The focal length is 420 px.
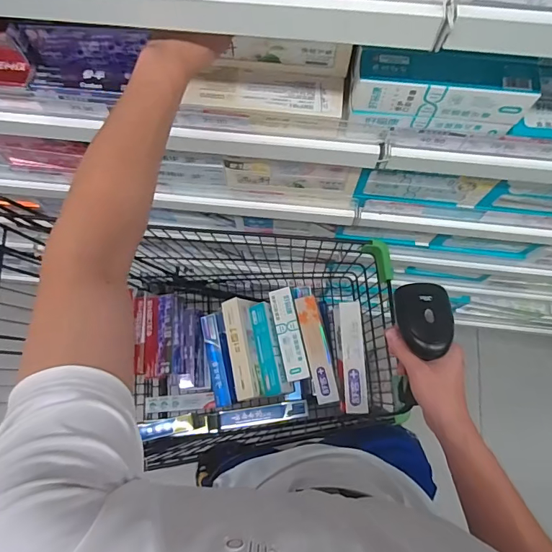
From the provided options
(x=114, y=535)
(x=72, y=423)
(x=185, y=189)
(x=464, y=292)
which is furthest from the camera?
(x=464, y=292)

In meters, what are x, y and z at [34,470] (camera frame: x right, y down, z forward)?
(-0.128, 0.103, 0.222)

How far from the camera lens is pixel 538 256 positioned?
92.3 cm

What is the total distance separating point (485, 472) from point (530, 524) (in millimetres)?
61

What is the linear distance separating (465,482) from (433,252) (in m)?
0.64

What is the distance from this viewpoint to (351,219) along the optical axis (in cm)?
81.4

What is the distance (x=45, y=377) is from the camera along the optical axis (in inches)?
10.66

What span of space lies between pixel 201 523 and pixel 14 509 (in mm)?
100

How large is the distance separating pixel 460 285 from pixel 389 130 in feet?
2.54

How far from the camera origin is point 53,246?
1.116 ft

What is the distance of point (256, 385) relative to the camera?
92.1cm

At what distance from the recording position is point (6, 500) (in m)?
0.20

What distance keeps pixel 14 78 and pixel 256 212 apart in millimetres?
457

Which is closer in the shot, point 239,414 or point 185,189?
point 185,189

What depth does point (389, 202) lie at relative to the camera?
761mm

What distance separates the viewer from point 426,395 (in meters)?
0.47

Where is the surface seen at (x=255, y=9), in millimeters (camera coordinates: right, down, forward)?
(-19, -250, 395)

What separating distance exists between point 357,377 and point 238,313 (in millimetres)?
296

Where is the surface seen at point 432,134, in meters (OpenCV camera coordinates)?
(0.209, -0.189, 0.562)

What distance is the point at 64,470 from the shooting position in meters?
0.23

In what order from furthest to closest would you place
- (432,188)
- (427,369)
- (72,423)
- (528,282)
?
(528,282)
(432,188)
(427,369)
(72,423)

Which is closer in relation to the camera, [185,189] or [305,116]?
[305,116]

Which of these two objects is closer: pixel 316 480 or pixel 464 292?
pixel 316 480
